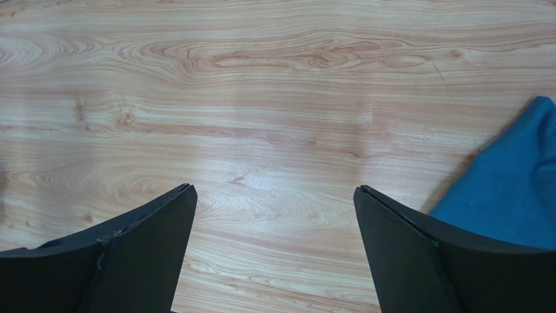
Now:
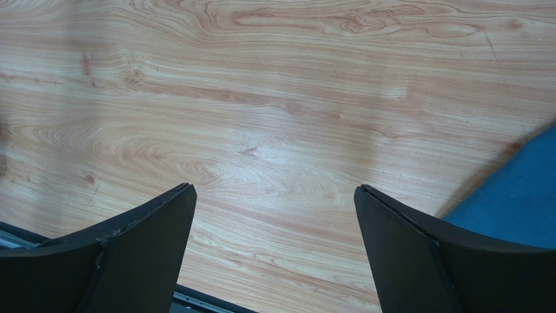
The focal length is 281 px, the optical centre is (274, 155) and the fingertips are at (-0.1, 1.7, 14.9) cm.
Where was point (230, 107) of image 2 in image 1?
[217, 141]
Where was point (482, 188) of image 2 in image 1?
[446, 198]
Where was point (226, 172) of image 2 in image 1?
[217, 201]
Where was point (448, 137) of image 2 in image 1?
[413, 154]
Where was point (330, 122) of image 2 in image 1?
[308, 148]
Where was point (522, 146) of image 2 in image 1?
[476, 157]
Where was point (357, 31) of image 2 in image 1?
[324, 67]
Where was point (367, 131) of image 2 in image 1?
[342, 154]
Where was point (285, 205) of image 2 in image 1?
[274, 228]
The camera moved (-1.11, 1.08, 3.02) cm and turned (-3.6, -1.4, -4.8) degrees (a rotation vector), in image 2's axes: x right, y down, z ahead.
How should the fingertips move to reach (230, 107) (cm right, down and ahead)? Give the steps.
Match in image 1: (217, 141)
Lens distortion: small
Without the rotation = (217, 141) rotated by (3.6, 1.4, 4.8) degrees = (226, 119)
Parallax in y = 119 - 107 = 12 px
Pixels from centre = 119 - 155 = -36 px
Depth = (focal length × move down - pixels from centre × move ahead) / parallax = (281 × 1.08 - (-36) × 3.02) / 12 = (303.48 - (-108.72)) / 12 = 412.2 / 12 = 34.4 cm
Right of the camera = (x - centre x) × depth / focal length = (230 - 274) × 34.4 / 281 = -5.4 cm
Down from the camera = (y - centre y) × depth / focal length = (107 - 155) × 34.4 / 281 = -5.9 cm
Offset = (right, down, depth) - fingertips = (-5.4, -5.9, 34.4) - (-0.1, 1.7, 14.9) = (-5.3, -7.6, 19.5) cm
Would closing now pinch that exact spot? no
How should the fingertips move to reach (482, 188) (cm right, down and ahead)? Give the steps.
Match in image 1: (446, 198)
Lens distortion: small
Without the rotation = (446, 198) rotated by (3.6, 1.4, 4.8) degrees = (450, 195)
Parallax in x = 450 - 482 = -32 px
Pixels from centre = 450 - 274 = 176 px
Depth = (focal length × move right - pixels from centre × move ahead) / parallax = (281 × (-1.11) - 176 × 3.02) / (-32) = (-311.91 - 531.52) / (-32) = -843.43 / (-32) = 26.4 cm
Right of the camera ≈ 19.8 cm
Down from the camera ≈ 3.2 cm
Offset = (right, down, depth) - fingertips = (19.8, 3.2, 26.4) - (-0.1, 1.7, 14.9) = (19.9, 1.5, 11.5) cm
Would closing now pinch that exact spot? no
